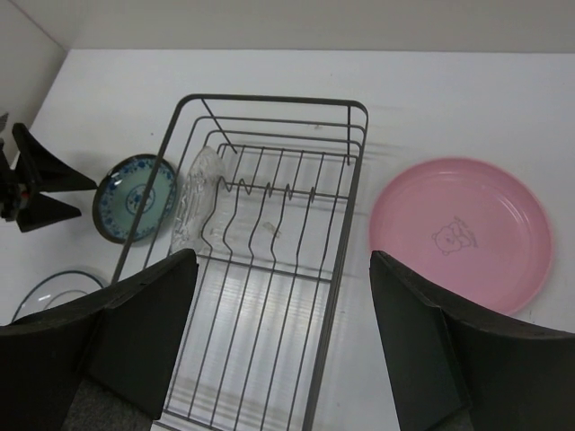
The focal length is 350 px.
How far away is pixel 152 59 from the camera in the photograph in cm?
66.5

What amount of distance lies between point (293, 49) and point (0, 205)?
0.481m

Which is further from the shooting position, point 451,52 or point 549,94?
point 451,52

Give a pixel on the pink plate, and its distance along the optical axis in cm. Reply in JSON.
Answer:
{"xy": [464, 233], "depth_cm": 42.2}

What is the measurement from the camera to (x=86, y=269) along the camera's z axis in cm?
53.8

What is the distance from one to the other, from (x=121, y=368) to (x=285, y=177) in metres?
0.433

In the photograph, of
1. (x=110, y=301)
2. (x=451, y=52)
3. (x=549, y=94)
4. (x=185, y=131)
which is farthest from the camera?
(x=185, y=131)

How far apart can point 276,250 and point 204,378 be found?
0.183 metres

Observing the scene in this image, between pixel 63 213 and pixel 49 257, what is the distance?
3.43 inches

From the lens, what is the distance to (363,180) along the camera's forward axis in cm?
47.9

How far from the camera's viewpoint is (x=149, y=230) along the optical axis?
0.526m

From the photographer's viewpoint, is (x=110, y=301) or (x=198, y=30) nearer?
(x=110, y=301)

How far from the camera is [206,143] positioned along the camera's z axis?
0.527 metres

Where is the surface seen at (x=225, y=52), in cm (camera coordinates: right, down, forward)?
(-12.4, -28.6, 62.4)

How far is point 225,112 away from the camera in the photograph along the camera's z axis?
0.579m

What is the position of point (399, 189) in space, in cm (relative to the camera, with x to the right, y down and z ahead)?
(13.4, -3.0, 45.4)

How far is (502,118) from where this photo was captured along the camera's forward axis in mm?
462

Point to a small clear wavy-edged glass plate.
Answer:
(195,199)

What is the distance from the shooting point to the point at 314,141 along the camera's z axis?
519mm
